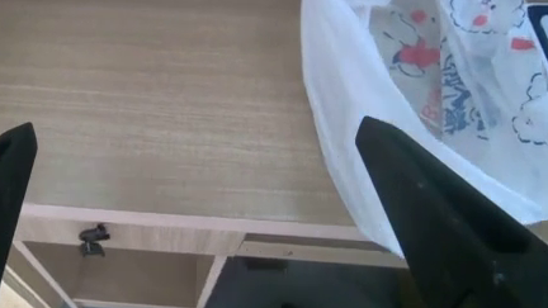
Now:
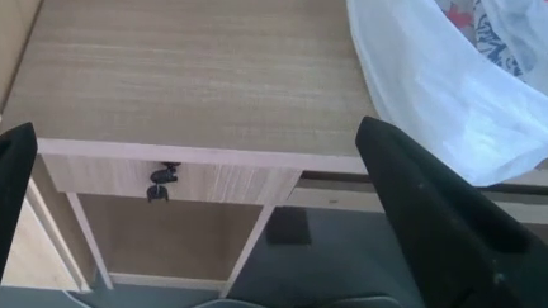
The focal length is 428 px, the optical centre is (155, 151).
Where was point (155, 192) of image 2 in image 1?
[86, 248]
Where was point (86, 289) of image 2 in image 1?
out of view
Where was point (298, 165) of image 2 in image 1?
[241, 228]
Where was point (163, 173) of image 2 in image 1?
[91, 232]
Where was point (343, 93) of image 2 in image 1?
[292, 143]
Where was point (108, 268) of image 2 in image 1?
[72, 296]
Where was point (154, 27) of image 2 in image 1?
[91, 64]
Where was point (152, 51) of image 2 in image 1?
[87, 93]
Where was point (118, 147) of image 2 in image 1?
[38, 208]
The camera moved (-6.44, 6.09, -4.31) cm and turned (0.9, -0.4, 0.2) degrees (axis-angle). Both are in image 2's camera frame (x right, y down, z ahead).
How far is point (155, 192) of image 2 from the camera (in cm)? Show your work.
Match in image 1: (86, 248)
Lens distortion: small
With the camera's turn undone = (86, 248) rotated by (-0.9, 0.4, -0.2) degrees = (89, 255)
Disparity in x = 89 - 155 = -66 px
Pixels from centre = 89 - 155 = -66 px
Depth = (focal length × move right - pixels from centre × move ahead) / disparity = (428 × (-6.44) - (-66) × (-4.31)) / (-66) = (-2756.32 - 284.46) / (-66) = -3040.78 / (-66) = 46.1 cm
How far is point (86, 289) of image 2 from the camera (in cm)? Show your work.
Match in image 1: out of view, so can't triangulate
Depth ≈ 102.1 cm
